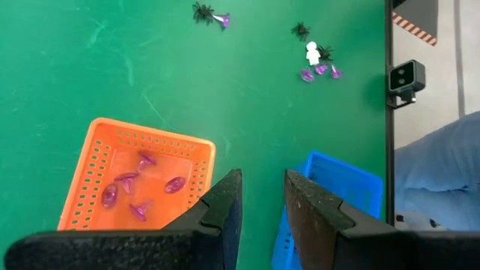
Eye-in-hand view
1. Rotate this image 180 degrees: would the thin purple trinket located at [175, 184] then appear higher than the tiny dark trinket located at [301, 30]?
yes
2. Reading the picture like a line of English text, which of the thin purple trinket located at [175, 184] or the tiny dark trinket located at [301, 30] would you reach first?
the thin purple trinket
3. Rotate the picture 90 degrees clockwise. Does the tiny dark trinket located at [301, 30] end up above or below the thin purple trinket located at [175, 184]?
below
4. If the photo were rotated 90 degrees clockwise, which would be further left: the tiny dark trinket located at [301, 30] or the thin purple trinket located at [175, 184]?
the thin purple trinket
